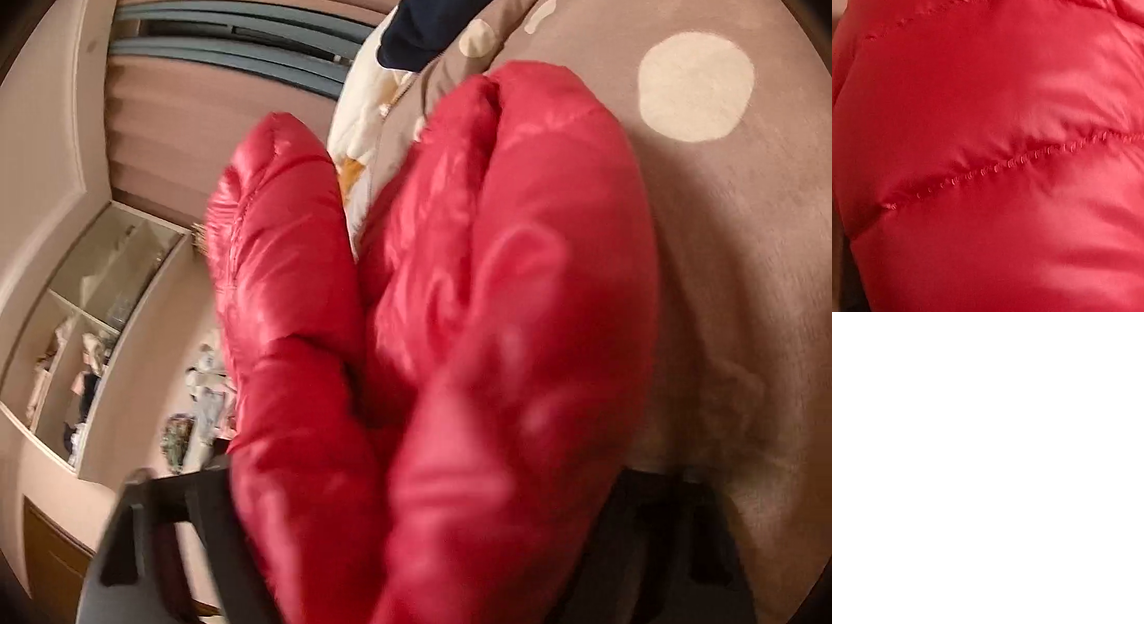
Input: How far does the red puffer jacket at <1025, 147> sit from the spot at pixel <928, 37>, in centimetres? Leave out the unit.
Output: 3.5
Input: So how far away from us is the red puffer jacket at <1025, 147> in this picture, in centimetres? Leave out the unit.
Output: 6.0
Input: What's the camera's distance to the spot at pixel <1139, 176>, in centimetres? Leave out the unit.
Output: 6.4
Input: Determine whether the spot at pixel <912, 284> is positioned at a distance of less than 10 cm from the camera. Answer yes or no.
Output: Yes
